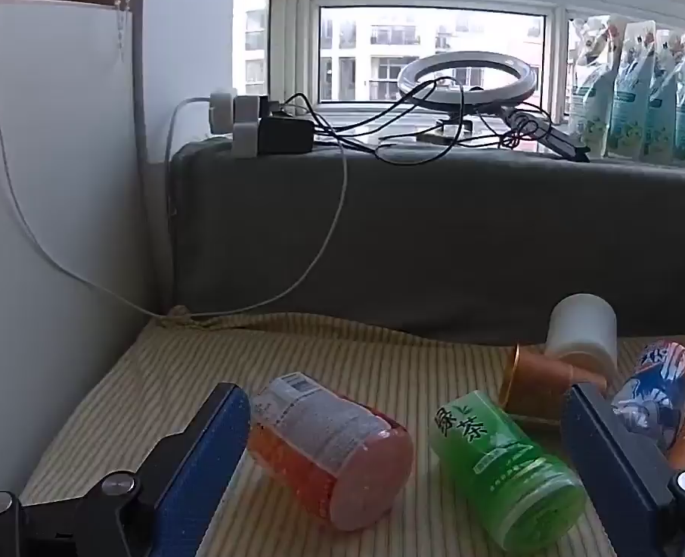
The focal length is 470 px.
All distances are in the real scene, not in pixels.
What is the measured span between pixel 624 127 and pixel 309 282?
0.524 m

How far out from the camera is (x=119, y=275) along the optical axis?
527 mm

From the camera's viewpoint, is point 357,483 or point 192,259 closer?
point 357,483

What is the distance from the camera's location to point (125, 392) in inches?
16.43

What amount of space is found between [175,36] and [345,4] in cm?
71.4

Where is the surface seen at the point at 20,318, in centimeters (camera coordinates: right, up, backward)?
(-30.5, -4.0, -36.0)

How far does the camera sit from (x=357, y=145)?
0.517 metres

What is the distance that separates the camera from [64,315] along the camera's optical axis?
42.6 cm

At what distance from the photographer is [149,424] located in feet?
1.247

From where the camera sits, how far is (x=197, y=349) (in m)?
0.491

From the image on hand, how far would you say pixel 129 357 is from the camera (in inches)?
18.46

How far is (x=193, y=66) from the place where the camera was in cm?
62.5

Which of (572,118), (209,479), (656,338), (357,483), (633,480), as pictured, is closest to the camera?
(633,480)

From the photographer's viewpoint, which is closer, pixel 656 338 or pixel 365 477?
pixel 365 477

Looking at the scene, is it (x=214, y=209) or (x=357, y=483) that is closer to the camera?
(x=357, y=483)

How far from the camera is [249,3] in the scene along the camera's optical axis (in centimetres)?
96.5

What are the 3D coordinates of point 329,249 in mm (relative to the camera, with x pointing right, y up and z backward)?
(-15, 33, -525)

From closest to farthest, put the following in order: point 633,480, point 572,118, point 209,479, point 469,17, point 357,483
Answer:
point 633,480, point 209,479, point 357,483, point 572,118, point 469,17

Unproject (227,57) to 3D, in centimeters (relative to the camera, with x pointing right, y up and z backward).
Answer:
(-21.3, 38.1, -73.5)

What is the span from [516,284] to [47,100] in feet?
1.782

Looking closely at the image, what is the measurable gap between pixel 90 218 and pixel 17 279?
0.130 meters

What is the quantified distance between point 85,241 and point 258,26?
0.834m

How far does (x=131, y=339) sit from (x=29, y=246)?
0.206 m
